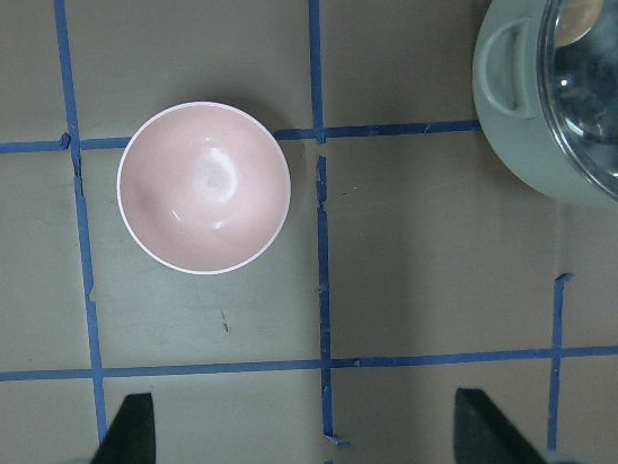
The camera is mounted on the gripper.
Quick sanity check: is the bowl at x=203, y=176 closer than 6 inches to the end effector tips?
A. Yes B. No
B.
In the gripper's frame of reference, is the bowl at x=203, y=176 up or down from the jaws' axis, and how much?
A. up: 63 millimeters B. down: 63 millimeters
A.
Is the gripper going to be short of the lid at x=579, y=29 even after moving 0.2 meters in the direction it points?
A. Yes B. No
A.
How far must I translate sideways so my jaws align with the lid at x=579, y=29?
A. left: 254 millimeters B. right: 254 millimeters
B.
